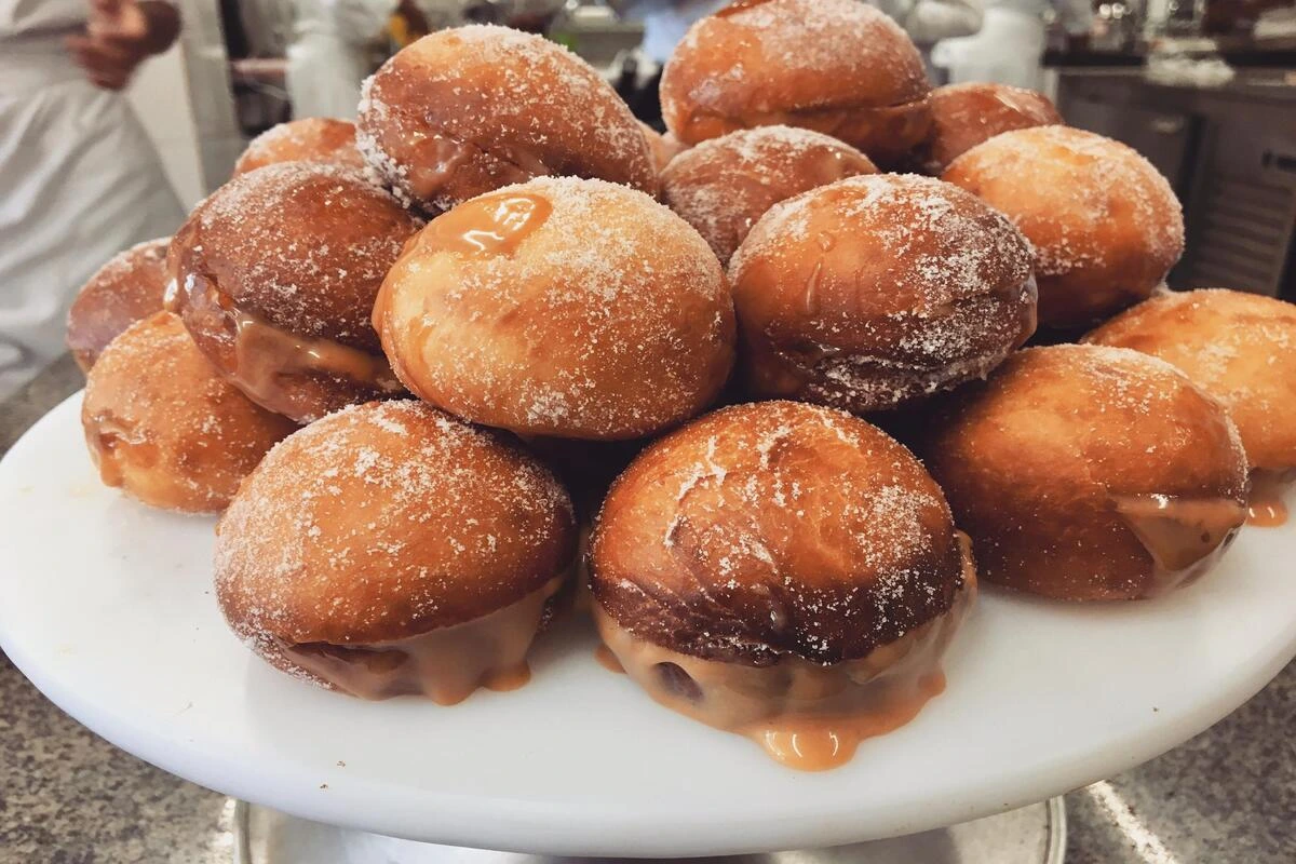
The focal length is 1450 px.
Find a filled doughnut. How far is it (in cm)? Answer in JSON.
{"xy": [782, 578], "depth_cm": 32.4}
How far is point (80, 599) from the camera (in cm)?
37.6
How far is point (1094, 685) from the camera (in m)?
0.340
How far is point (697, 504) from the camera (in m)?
0.337
